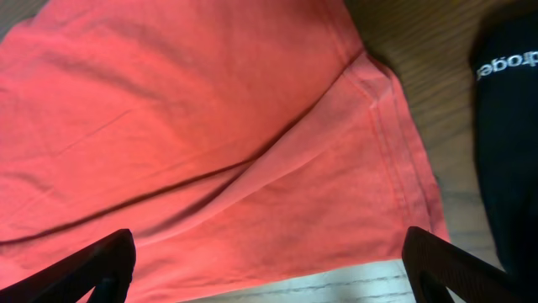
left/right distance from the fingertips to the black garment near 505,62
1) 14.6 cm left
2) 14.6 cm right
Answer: 2
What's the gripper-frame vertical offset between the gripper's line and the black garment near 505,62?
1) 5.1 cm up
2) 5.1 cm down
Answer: 1
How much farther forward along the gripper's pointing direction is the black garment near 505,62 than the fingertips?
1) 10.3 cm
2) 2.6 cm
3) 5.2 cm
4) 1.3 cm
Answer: 1
